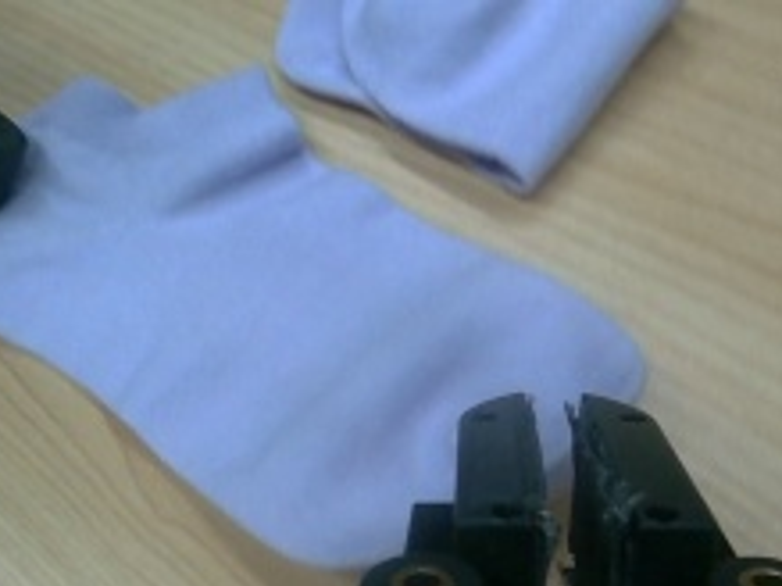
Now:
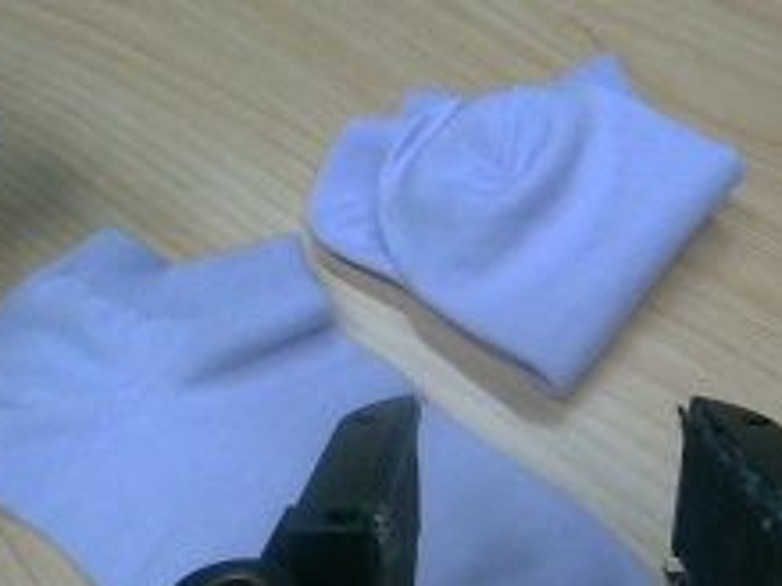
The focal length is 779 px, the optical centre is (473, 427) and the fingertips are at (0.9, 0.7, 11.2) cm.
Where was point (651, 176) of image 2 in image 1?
out of view
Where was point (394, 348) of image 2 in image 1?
[366, 168]
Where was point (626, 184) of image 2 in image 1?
out of view
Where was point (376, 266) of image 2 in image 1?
[344, 93]
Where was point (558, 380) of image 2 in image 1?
[526, 173]
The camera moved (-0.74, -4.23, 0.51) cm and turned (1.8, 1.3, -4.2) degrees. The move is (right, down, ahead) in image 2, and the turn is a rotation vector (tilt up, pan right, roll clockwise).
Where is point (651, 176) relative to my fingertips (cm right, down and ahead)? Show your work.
In image 1: out of view, so can't triangulate
Estimated depth: about 20.1 cm
Right of the camera = (x - centre x) * depth / focal length = (651 - 473) * 20.1 / 779 = 4.6 cm
Down from the camera = (y - centre y) * depth / focal length = (176 - 427) * 20.1 / 779 = -6.5 cm
From the fingertips = (right, down, depth) - fingertips = (4.6, -6.5, 20.1) - (0.9, 0.7, 11.2) = (3.7, -7.2, 8.9) cm
Between the fingers? no
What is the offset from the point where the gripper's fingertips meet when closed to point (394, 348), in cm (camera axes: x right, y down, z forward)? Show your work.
In image 1: (366, 168)
Lens distortion: small
With the camera's turn undone = (366, 168) rotated by (-1.8, -1.3, 4.2) degrees = (367, 186)
Parallax in y = 186 - 348 = -162 px
Pixels from centre = 186 - 427 = -241 px
Depth = (focal length * move down - pixels from centre * move ahead) / parallax = (779 * (-4.23) - (-241) * 0.51) / (-162) = (-3295.17 - (-122.91)) / (-162) = -3172.26 / (-162) = 19.6 cm
Right of the camera = (x - centre x) * depth / focal length = (394 - 473) * 19.6 / 779 = -2.0 cm
Down from the camera = (y - centre y) * depth / focal length = (348 - 427) * 19.6 / 779 = -2.0 cm
From the fingertips = (right, down, depth) - fingertips = (-2.0, -2.0, 19.6) - (0.9, 0.7, 11.2) = (-2.9, -2.7, 8.4) cm
Between the fingers? no
